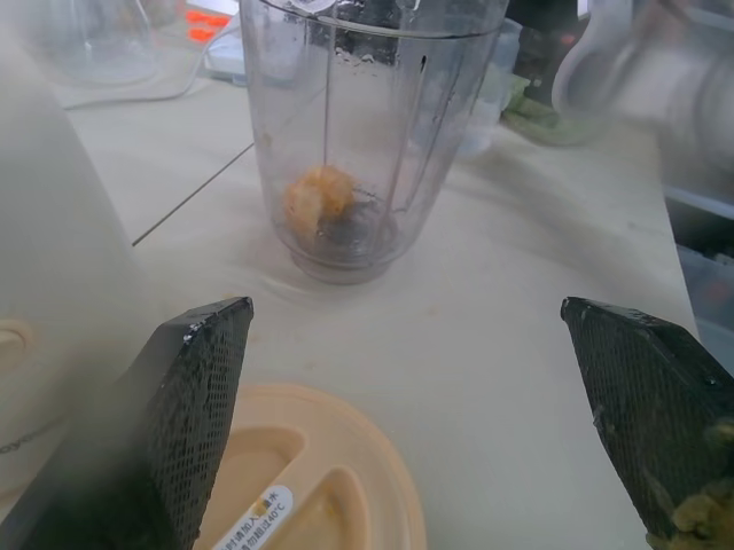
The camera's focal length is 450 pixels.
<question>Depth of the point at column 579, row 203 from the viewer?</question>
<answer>0.420 m</answer>
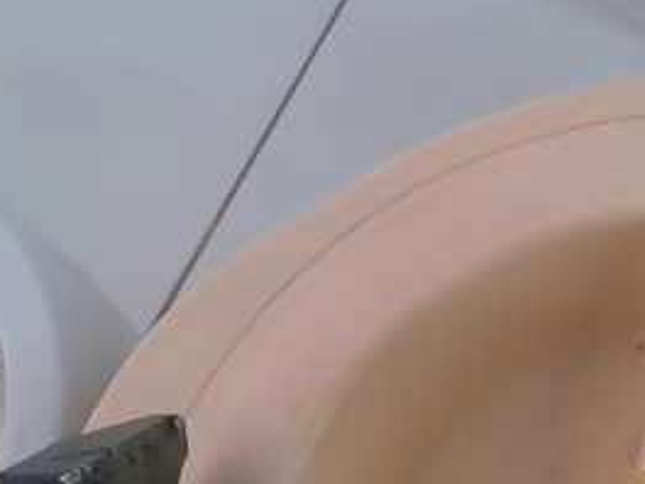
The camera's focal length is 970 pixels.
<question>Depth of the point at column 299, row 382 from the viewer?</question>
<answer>0.112 m</answer>
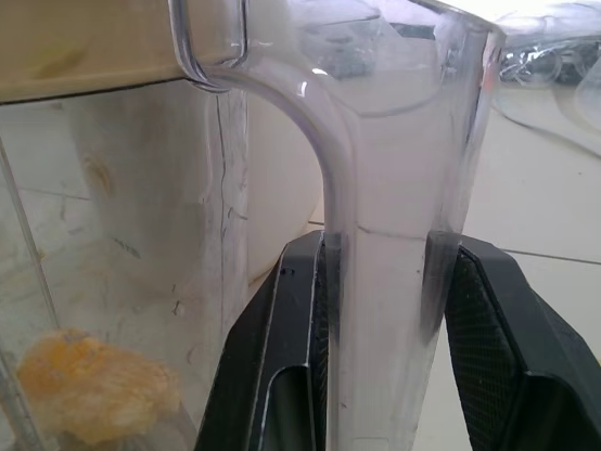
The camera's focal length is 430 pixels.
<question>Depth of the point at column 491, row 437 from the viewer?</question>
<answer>0.063 m</answer>
